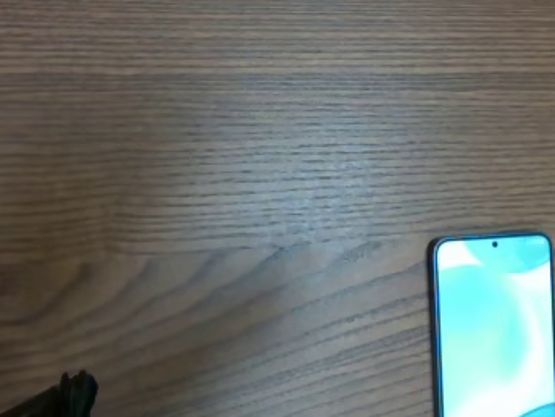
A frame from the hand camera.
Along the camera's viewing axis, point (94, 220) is 26.6 cm out.
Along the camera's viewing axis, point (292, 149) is 27.9 cm out.
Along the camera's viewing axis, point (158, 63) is 27.3 cm out.
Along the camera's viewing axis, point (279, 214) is 27.7 cm out.
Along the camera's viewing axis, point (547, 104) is 30.0 cm out.
